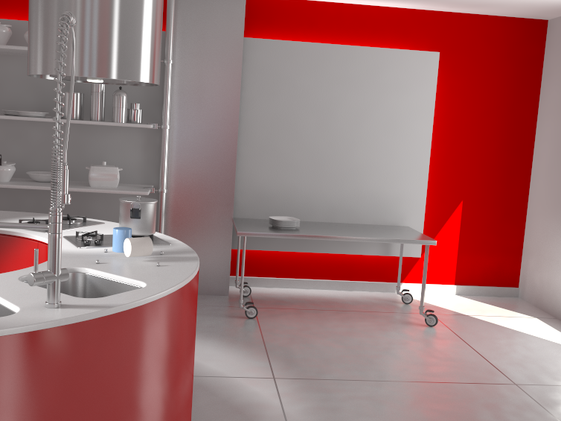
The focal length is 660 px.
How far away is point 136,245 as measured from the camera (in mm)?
2726

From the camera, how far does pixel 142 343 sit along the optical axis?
7.33 feet

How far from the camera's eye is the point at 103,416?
2106mm

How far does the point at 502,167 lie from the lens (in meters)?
6.23

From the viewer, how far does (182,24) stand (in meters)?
5.36

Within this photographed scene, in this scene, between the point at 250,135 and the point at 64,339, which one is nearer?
the point at 64,339

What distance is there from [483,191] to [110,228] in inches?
154

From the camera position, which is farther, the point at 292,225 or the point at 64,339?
the point at 292,225

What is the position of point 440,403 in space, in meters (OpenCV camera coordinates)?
(0.89, 1.08, 3.74)

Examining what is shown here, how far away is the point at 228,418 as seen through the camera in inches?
132

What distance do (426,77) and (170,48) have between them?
7.25 ft

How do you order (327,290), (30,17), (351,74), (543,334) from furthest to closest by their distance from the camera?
(327,290), (351,74), (543,334), (30,17)

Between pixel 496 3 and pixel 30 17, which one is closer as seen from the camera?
pixel 30 17

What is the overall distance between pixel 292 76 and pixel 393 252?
5.87ft

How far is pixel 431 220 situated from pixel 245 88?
2.14 m

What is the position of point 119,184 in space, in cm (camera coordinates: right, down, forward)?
(-133, -22, 542)

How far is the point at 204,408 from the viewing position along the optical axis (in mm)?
3444

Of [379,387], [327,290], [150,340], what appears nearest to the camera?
[150,340]

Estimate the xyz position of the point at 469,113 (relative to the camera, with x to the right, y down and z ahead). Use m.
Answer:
(1.74, -0.89, 6.13)

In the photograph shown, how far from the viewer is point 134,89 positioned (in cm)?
545

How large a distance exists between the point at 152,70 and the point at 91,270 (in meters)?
1.11

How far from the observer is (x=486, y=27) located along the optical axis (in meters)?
6.04

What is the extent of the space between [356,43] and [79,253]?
3.83 m
